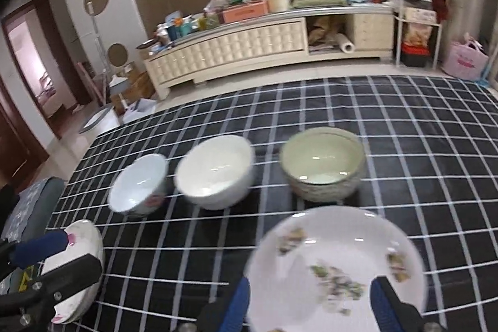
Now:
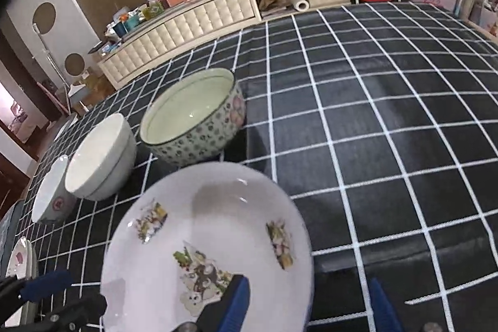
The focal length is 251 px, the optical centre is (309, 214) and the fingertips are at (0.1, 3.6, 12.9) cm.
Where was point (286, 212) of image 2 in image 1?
[407, 248]
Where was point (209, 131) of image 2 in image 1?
[351, 184]
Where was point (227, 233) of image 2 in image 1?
[356, 256]
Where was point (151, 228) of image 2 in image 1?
[289, 245]
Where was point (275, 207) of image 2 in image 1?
[398, 244]
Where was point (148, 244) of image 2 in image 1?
[284, 257]
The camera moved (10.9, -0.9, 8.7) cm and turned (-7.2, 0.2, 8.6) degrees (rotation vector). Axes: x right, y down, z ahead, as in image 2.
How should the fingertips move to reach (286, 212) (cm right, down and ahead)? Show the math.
In image 1: (407, 248)
Lens distortion: too large to triangulate
Estimated depth: about 14.4 cm
Right of the camera = (x - centre x) * depth / focal length = (286 - 309) * 14.4 / 251 = -1.3 cm
Down from the camera = (y - centre y) * depth / focal length = (212 - 214) * 14.4 / 251 = -0.1 cm
Offset = (right, down, depth) - fingertips = (-1.3, -0.1, 14.4) - (0.1, 3.6, 12.9) = (-1.4, -3.7, 1.5) cm
Is that point where the fingertips would close? no
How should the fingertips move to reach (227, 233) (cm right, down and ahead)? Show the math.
In image 1: (356, 256)
Lens distortion: small
With the camera's turn undone = (356, 256) rotated by (7.2, -0.2, -8.6) degrees = (358, 217)
Disparity in x = 358 - 227 = 131 px
Pixels from centre = 358 - 309 = 49 px
Depth = (focal length * move right - pixels from centre * move ahead) / disparity = (251 * 10.9 - 49 * 8.7) / 131 = (2735.9 - 426.3) / 131 = 2309.6 / 131 = 17.6 cm
Right of the camera: about -5.9 cm
Down from the camera: about 1.4 cm
Offset = (right, down, depth) - fingertips = (-5.9, 1.4, 17.6) - (0.1, 3.6, 12.9) = (-6.0, -2.2, 4.7) cm
Is that point where the fingertips would close? no
